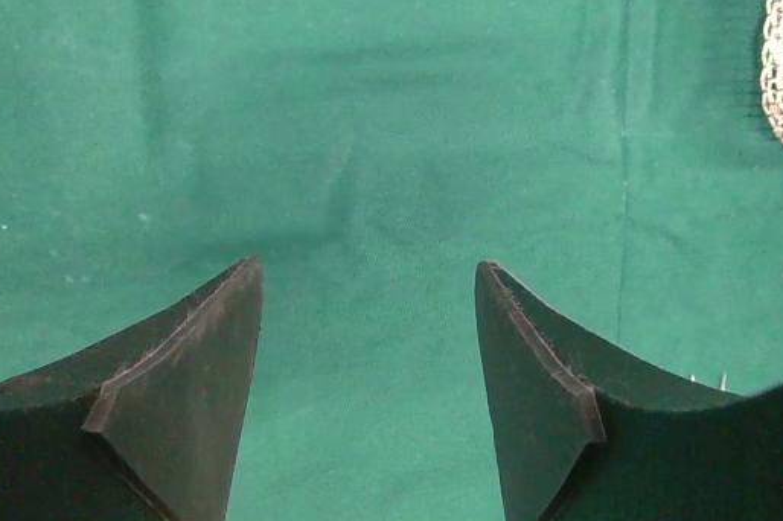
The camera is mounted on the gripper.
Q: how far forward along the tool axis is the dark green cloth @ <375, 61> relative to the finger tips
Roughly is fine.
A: ~9 centimetres.
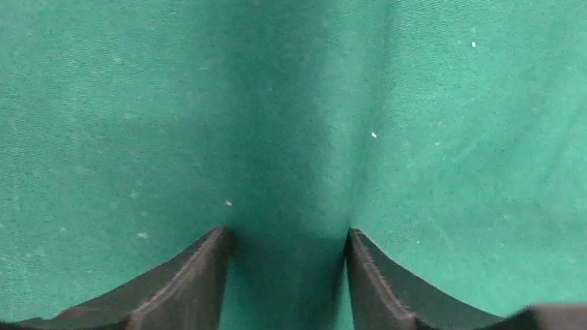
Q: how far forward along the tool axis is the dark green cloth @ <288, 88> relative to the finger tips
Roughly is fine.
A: ~4 centimetres.
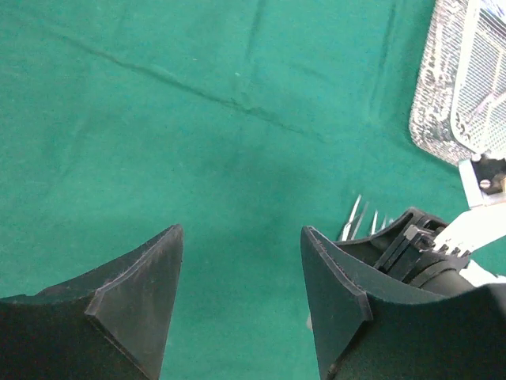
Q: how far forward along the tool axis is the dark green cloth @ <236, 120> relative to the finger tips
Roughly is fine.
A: ~18 centimetres.
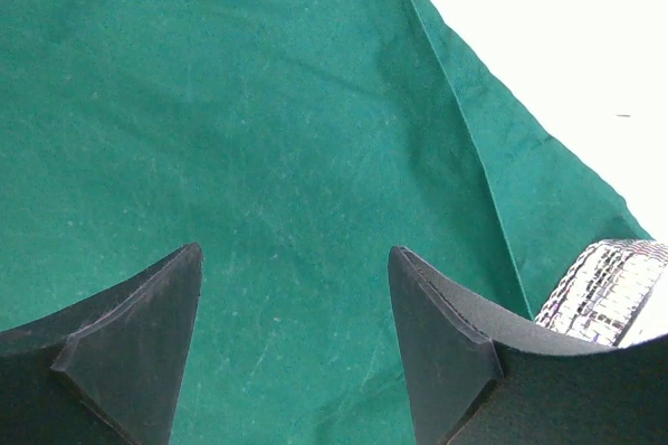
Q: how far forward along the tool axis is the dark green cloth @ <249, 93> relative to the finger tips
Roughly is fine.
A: ~11 centimetres.
